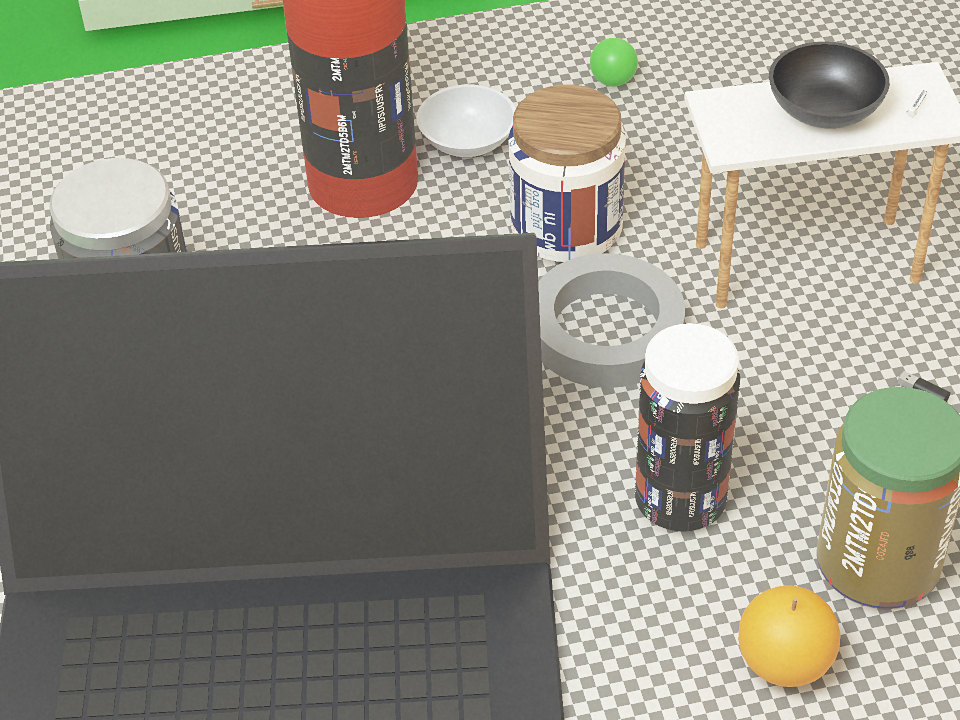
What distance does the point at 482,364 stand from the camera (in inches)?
44.04

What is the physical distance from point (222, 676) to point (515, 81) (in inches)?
24.38

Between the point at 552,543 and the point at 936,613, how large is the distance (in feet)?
0.81

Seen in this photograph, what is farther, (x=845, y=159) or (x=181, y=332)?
(x=845, y=159)

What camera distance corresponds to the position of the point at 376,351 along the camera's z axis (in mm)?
1115

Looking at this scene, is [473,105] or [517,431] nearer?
[517,431]

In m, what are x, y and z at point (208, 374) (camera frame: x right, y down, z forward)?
(-0.168, 0.009, 1.116)

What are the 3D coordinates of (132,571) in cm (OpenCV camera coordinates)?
(-22.2, 13.5, 115.3)

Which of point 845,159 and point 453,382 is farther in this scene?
point 845,159

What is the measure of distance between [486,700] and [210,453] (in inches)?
9.10

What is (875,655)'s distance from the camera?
1116 mm

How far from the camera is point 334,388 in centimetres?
112.1

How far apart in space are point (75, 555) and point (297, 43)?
1.326ft

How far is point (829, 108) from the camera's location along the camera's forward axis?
4.082ft

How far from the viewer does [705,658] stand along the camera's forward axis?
3.671 feet

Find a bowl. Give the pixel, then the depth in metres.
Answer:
(828, 83), 1.261 metres

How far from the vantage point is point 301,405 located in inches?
44.23

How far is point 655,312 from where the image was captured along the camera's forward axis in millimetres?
1314
